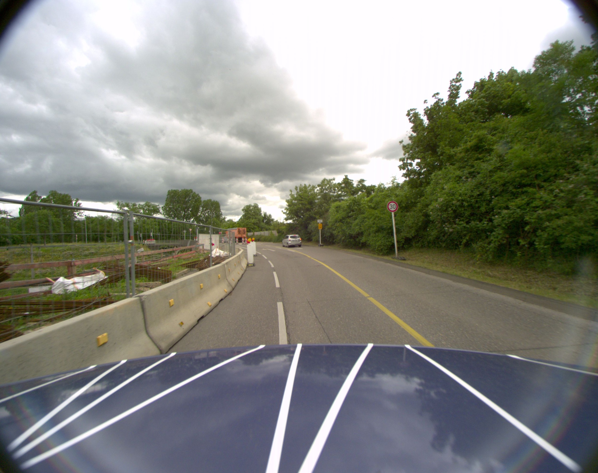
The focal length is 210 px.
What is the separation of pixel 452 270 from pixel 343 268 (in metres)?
4.33

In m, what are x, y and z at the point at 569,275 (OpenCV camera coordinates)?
(6.56, 0.90, 5.12)

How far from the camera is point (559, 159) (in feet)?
19.2

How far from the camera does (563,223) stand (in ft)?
16.1

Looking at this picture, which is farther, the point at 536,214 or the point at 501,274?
the point at 501,274

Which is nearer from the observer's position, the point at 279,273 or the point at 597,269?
the point at 597,269

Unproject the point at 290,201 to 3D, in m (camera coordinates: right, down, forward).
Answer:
(-1.86, -6.85, 38.61)

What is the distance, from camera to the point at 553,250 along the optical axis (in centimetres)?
597

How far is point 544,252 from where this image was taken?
5162 mm

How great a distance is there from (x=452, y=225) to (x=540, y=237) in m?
2.95

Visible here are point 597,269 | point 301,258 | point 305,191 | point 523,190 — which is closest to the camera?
point 597,269

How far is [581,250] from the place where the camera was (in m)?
4.61

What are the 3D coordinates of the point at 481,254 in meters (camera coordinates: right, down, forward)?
(6.41, 0.55, 7.44)

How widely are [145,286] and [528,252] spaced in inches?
508

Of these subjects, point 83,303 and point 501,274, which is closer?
point 83,303

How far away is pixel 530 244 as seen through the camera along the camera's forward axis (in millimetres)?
5980

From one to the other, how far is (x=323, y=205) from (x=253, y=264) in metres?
20.5

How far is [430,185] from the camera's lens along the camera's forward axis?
966 cm

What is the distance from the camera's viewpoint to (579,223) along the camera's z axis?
4.74 m

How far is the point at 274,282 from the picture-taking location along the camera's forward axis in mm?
7914

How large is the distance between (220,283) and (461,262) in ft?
29.8

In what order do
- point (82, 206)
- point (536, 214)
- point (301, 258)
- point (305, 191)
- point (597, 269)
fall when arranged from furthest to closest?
1. point (82, 206)
2. point (305, 191)
3. point (301, 258)
4. point (536, 214)
5. point (597, 269)

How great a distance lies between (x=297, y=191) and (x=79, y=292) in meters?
33.4
